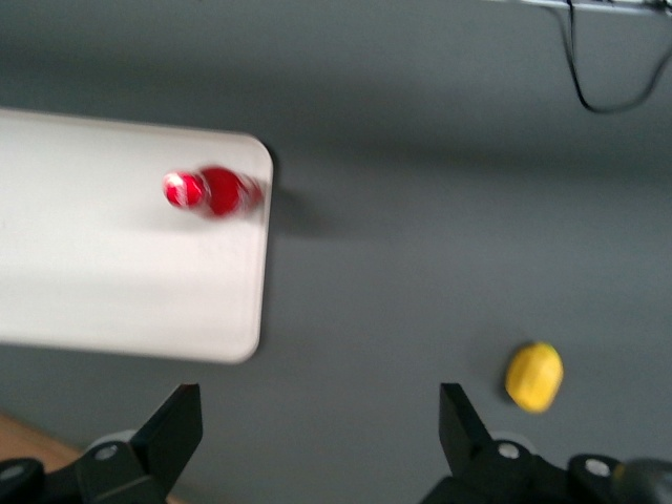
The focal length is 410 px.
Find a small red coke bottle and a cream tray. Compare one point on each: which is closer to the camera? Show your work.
Small red coke bottle: at (209, 192), depth ≈ 33.5 cm
Cream tray: at (95, 263), depth ≈ 48.5 cm
Comparison: 33.5 < 48.5
Answer: small red coke bottle
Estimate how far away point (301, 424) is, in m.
0.521
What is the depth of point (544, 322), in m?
0.518
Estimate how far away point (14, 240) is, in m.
0.479
